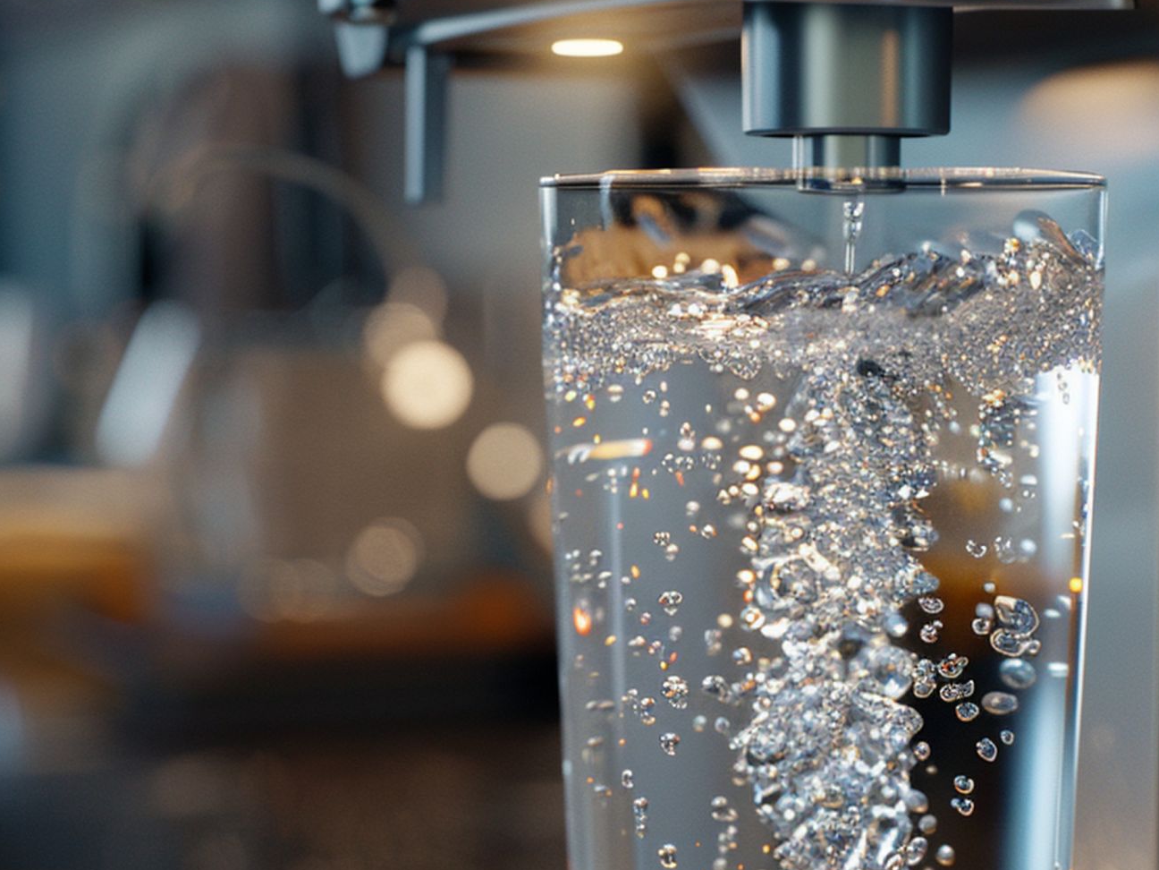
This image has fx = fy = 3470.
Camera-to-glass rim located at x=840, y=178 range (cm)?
52.0 cm
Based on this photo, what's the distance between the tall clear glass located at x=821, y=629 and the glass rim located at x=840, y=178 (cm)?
6.8 cm
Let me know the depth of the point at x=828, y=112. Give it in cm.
52.8 cm
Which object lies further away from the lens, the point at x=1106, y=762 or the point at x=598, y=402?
The point at x=1106, y=762
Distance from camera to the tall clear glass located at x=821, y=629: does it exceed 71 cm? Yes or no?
No
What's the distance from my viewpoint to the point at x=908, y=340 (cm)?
50.7 cm
